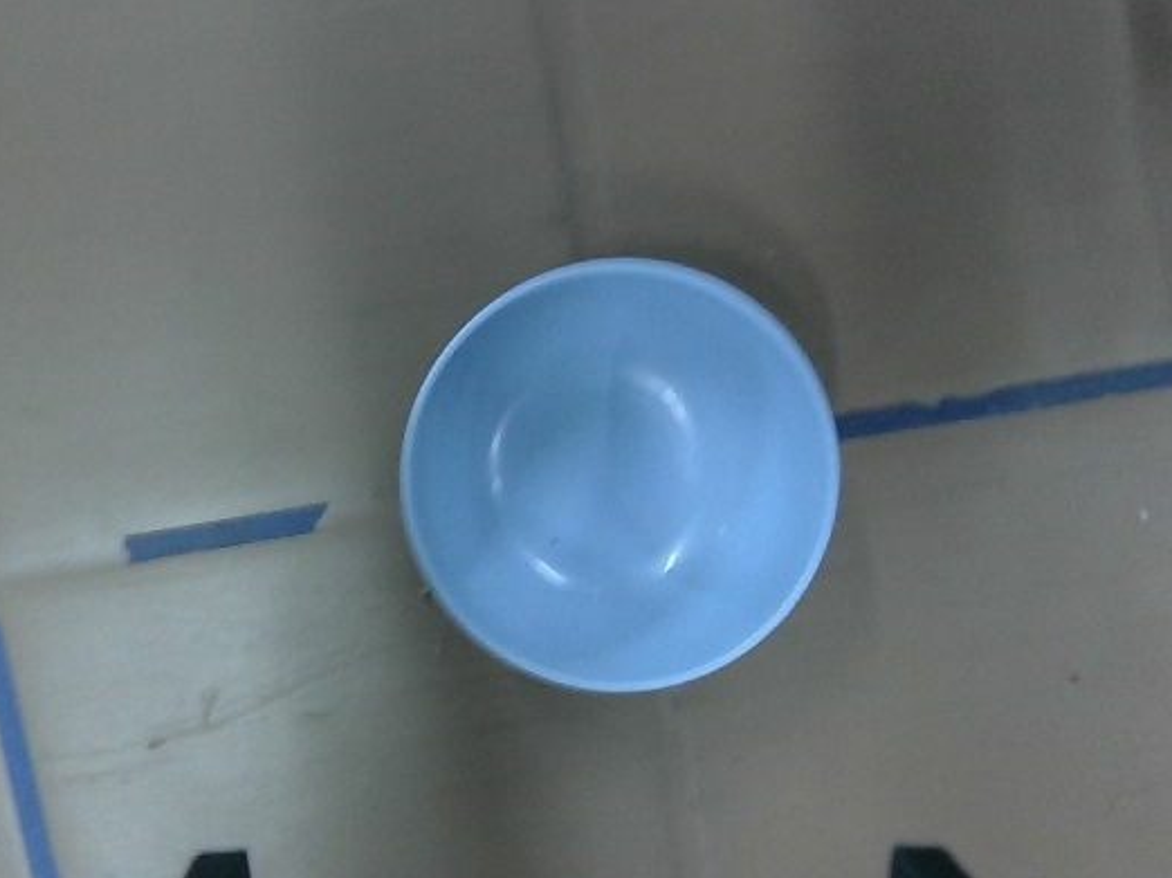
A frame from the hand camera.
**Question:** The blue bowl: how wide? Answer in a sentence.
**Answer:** It's about 13.5 cm across.

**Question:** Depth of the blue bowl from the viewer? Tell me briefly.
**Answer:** 36.7 cm.

